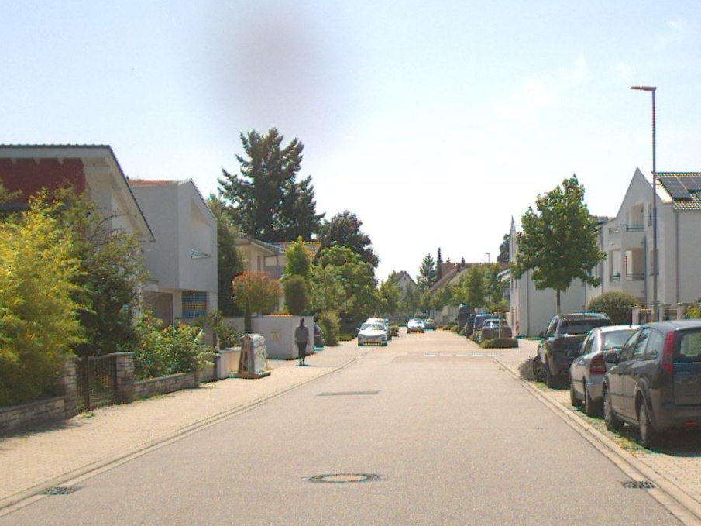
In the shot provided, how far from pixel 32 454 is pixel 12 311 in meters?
3.53

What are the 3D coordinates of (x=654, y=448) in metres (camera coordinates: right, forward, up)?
(3.67, 14.78, -2.15)

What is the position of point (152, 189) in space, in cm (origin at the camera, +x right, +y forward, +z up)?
(-786, 5180, 281)

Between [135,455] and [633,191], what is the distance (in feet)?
210

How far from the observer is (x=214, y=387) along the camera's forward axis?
32.9 metres

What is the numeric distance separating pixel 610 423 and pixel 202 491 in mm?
7394

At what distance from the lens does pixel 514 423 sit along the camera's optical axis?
2032cm

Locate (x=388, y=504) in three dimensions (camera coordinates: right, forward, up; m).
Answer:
(0.33, 10.91, -2.02)

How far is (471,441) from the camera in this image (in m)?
17.1

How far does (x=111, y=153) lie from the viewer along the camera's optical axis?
37965 mm

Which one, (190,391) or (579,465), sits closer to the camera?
(579,465)

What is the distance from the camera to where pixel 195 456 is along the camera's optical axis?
1588 centimetres

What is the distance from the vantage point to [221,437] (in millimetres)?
18848

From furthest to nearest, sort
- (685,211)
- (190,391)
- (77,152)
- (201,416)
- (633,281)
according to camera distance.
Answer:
1. (633,281)
2. (685,211)
3. (77,152)
4. (190,391)
5. (201,416)

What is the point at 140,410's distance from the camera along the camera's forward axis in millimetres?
24119

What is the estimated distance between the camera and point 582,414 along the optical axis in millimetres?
21990

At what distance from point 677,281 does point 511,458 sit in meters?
57.9

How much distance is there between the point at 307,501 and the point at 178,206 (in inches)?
1610

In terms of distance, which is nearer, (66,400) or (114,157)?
(66,400)

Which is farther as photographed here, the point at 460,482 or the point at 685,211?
the point at 685,211

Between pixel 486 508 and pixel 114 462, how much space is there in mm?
6385

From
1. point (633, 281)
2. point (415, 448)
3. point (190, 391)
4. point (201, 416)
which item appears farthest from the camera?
point (633, 281)

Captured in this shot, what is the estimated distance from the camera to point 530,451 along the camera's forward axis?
15.8m
